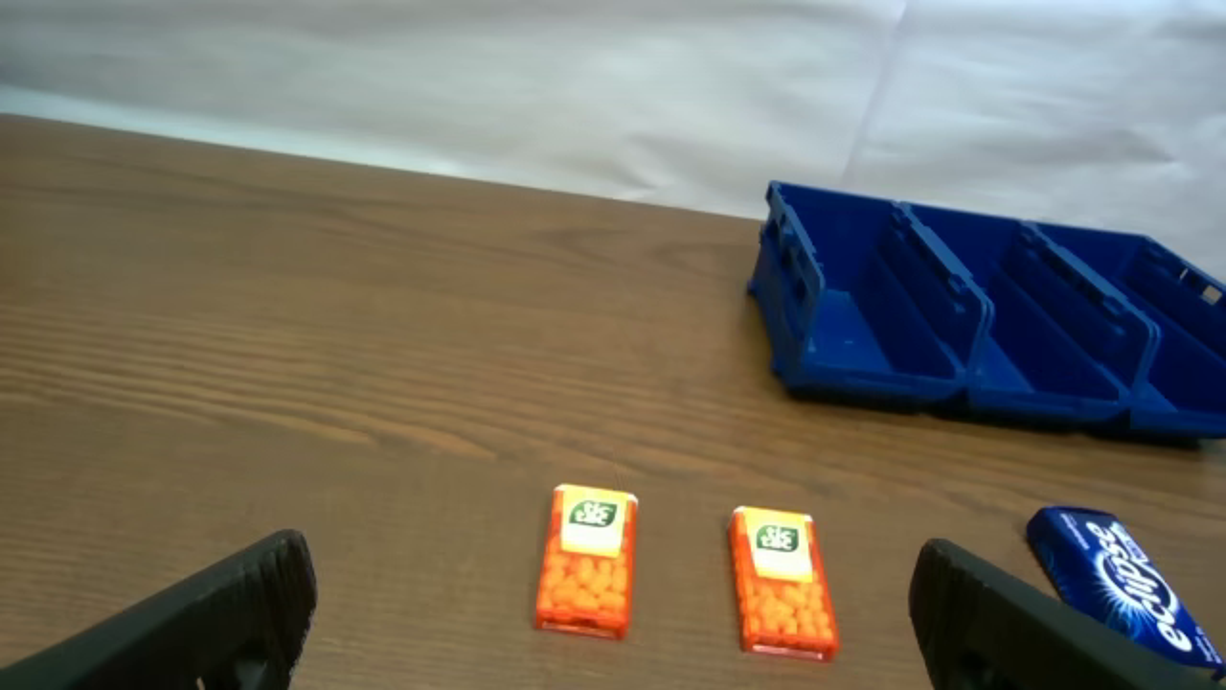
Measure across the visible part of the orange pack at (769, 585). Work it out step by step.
Actual size ~ 3.9 cm
Opposite edges: (736, 589), (825, 579)
Size in pixels = sqrt((825 - 736)**2 + (589 - 579)**2) = 90 px
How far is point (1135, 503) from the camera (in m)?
0.34
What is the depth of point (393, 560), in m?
0.26
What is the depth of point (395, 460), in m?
0.30
